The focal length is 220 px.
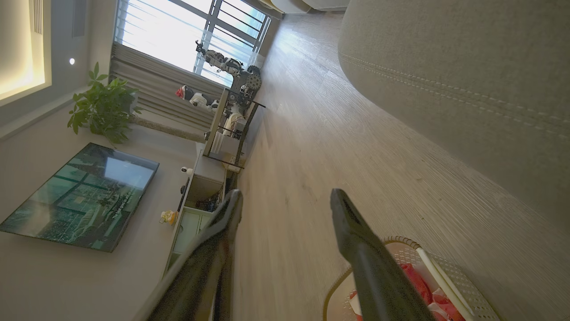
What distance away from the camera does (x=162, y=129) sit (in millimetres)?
3231

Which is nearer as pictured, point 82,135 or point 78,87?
point 82,135

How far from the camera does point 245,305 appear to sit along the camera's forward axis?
1.323 m

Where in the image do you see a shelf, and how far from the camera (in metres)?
(229, 134), 2.828 metres

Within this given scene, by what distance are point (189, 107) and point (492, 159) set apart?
401.0 centimetres

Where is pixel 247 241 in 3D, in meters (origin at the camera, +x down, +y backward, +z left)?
(0.620, -1.662, 0.275)

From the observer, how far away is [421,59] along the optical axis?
274mm

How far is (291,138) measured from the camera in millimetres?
1455

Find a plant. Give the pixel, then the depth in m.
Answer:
(104, 104), 3.081 m

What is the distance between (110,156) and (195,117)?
1.414 metres

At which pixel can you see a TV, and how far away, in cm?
[79,196], 216.6 cm

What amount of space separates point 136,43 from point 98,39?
50.8 cm

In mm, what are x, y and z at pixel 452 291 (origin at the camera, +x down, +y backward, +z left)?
(181, -294, -231)

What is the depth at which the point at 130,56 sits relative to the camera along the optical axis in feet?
11.084

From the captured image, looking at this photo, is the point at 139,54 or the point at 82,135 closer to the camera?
the point at 82,135

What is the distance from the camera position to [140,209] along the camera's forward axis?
2315 mm

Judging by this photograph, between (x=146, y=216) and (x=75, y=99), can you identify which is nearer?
(x=146, y=216)

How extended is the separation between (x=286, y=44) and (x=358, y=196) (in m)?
2.266

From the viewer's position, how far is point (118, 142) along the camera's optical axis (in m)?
3.004

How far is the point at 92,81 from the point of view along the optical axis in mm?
3391
